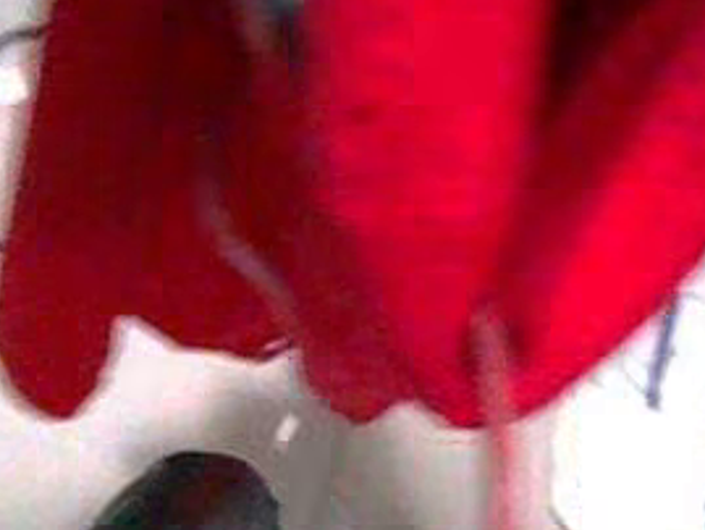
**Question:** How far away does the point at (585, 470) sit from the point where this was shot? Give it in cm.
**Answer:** around 80.7cm

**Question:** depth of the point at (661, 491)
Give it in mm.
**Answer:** around 796mm

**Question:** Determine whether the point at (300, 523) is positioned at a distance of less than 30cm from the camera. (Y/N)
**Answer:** N

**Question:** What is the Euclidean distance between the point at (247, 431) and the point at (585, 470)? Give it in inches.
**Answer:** around 10.4in

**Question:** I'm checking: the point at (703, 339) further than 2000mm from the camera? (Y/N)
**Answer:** N

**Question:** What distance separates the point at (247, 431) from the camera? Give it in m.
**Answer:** around 0.790m

